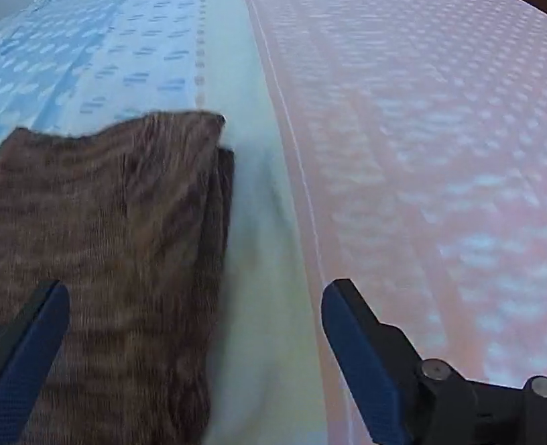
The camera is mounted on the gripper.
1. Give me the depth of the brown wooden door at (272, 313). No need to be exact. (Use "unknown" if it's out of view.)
unknown
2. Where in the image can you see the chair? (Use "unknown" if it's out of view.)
unknown
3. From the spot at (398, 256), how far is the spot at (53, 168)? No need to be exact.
10 in
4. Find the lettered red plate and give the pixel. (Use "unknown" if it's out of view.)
unknown
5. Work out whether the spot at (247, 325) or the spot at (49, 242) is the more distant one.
the spot at (49, 242)
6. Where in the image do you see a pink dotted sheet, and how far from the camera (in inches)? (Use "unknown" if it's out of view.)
(491, 182), 9 in
